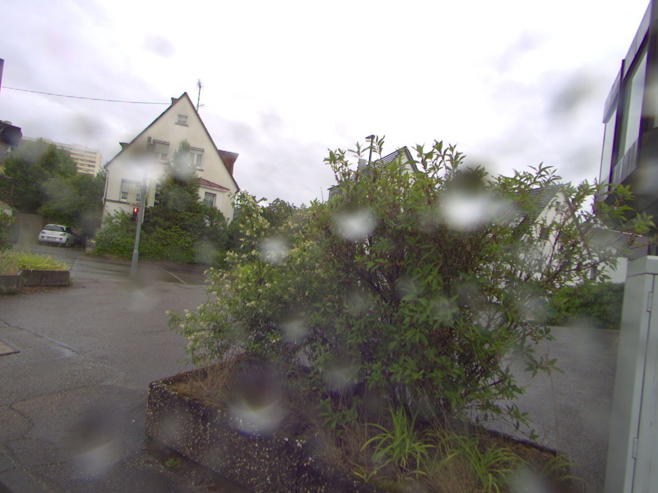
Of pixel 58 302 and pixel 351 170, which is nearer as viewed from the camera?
pixel 351 170

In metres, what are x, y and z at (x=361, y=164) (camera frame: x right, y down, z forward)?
(0.20, -0.49, 2.56)

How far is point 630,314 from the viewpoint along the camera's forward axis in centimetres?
201

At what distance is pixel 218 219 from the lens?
25.0 metres

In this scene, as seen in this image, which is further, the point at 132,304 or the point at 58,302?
the point at 132,304

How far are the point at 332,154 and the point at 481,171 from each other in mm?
856

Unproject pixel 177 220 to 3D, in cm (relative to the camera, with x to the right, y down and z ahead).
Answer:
(-919, -155, 2425)

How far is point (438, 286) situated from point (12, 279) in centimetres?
767

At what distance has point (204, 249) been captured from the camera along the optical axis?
24502 millimetres

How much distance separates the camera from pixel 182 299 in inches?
359

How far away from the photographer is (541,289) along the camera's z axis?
268cm

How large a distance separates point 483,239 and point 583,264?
1.94 ft

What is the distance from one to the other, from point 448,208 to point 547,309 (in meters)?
0.84

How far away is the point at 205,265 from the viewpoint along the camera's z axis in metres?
24.7

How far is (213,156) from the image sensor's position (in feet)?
91.0

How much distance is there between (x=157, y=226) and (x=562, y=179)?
80.1ft

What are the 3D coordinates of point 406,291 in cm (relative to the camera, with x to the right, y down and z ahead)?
(43, 24, 228)

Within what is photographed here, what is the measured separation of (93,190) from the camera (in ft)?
94.6

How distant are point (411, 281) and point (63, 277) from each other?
28.0 feet

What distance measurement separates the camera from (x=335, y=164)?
246 cm

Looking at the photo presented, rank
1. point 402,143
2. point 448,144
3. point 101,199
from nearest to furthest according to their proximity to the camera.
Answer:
point 448,144 < point 402,143 < point 101,199

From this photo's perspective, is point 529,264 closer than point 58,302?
Yes

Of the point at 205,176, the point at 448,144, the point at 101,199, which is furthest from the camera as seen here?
the point at 101,199
